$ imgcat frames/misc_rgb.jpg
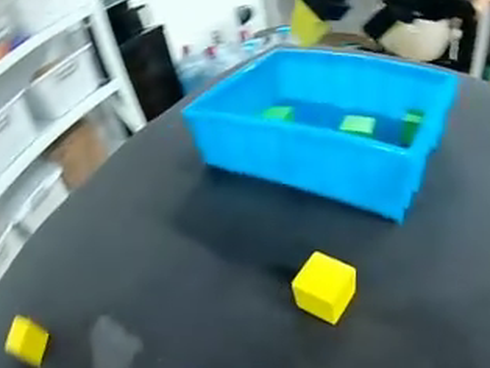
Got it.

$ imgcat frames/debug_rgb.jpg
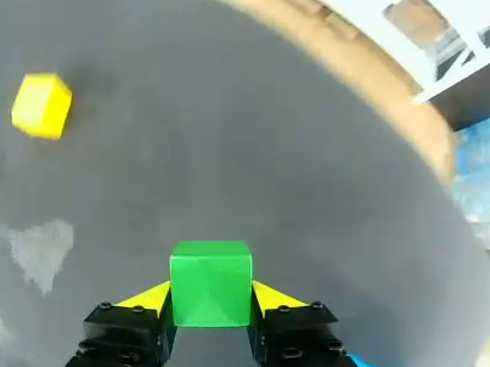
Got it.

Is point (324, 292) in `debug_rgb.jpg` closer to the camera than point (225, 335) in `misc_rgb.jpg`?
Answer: Yes.
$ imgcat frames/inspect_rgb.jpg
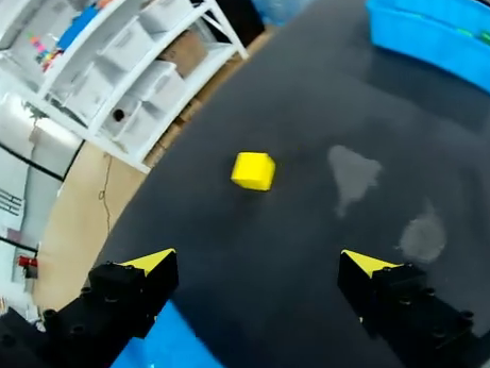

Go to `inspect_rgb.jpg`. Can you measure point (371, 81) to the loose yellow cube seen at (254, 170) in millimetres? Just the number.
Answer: 192
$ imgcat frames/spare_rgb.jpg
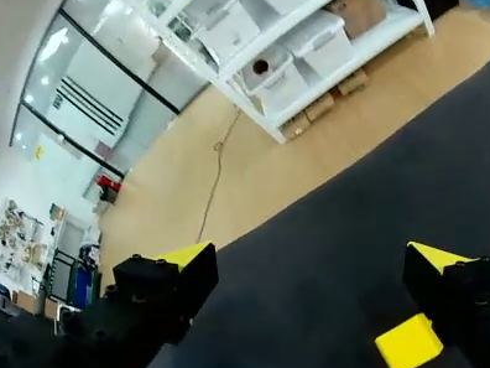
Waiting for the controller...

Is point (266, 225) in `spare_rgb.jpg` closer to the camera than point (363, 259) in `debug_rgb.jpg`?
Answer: No.
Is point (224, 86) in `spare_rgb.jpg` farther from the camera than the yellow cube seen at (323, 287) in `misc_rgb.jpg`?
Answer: Yes.
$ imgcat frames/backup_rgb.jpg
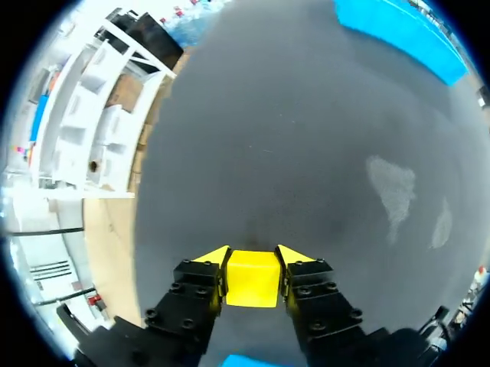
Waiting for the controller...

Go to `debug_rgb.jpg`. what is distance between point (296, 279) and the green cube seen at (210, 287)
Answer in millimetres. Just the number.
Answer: 90
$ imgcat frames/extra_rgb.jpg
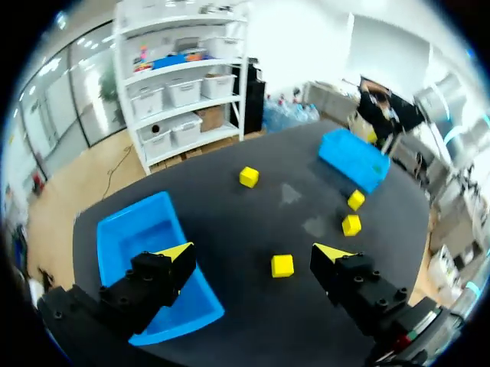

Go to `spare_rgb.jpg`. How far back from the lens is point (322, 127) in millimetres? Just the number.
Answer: 1343
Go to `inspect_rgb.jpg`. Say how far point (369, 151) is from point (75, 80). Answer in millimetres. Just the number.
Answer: 1590
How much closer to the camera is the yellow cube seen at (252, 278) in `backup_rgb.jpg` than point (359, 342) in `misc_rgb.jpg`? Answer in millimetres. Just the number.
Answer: 97
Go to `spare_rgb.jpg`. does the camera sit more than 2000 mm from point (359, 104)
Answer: No.
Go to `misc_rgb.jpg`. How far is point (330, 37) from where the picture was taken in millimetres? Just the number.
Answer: 2615
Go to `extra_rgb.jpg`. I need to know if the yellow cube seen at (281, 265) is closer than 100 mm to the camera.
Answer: No.
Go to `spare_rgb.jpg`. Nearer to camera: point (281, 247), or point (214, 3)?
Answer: point (281, 247)
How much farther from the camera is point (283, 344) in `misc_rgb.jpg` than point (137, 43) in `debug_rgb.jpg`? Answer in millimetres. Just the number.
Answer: 28
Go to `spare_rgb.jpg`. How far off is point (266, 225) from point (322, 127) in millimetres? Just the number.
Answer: 1194
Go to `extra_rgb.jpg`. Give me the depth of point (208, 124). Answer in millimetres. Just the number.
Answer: 1641
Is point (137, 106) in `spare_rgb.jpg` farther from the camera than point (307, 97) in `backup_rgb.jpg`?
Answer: Yes.
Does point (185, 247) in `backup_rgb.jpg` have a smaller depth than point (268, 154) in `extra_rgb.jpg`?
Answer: Yes.
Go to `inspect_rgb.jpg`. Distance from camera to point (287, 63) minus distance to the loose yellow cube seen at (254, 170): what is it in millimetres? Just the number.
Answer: 78
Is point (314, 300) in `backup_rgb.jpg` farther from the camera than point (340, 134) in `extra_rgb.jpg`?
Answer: No.
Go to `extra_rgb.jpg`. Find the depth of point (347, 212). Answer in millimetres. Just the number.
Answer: 342
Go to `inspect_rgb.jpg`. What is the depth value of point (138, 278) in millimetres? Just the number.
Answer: 74
